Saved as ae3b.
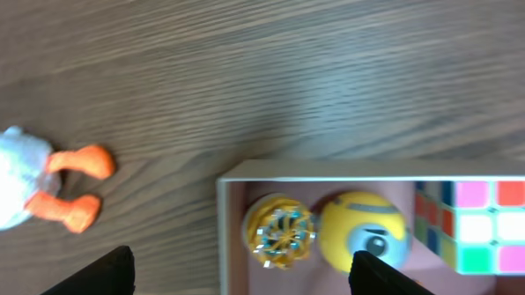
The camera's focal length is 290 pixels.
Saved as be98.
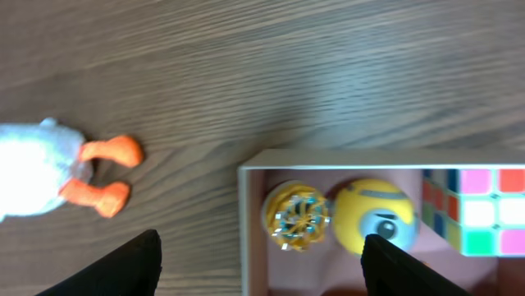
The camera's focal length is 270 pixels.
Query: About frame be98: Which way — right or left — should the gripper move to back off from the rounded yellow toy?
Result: left
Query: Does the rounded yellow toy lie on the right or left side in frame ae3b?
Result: right
